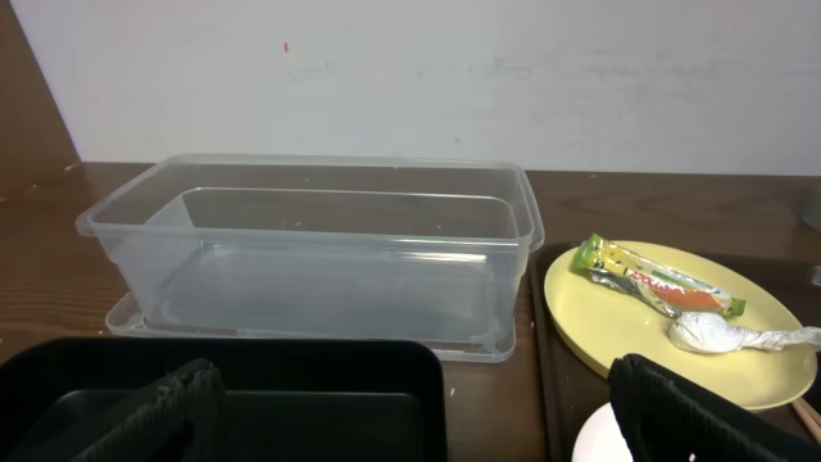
(1) distance left right from fingers to the green-and-orange snack wrapper?
Solution: Right 22.5 cm.
(2) distance left right from fingers to the yellow plate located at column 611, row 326?
Solution: Right 15.9 cm.
(3) Is the yellow plate beyond where the jaws end up after a 10 cm advance along their pointing direction?
Solution: Yes.
